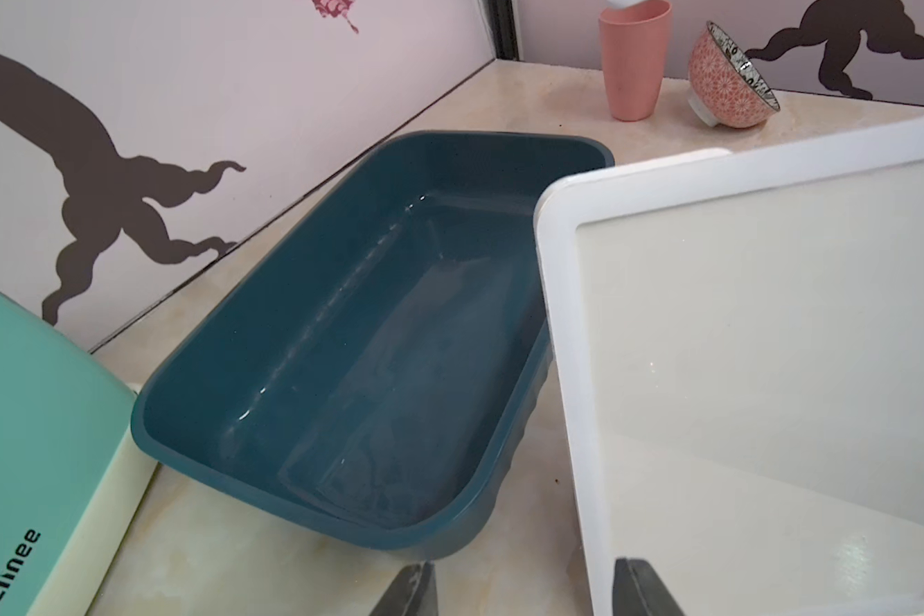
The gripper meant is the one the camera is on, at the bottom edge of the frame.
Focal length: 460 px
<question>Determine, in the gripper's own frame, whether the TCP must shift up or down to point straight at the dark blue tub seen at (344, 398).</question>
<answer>down</answer>
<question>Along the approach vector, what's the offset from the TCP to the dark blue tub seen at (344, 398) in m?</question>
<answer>0.234</answer>
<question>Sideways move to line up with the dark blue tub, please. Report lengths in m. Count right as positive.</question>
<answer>-0.134</answer>
